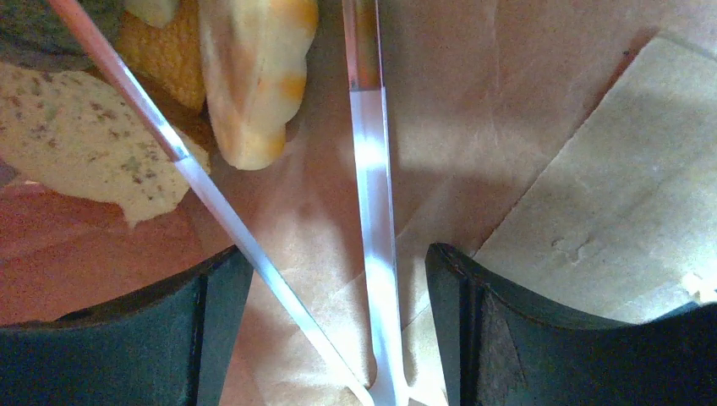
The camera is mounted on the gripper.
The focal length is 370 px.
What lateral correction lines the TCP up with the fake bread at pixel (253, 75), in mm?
That's 25 millimeters left.
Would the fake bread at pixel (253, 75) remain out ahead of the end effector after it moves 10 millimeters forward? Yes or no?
Yes.
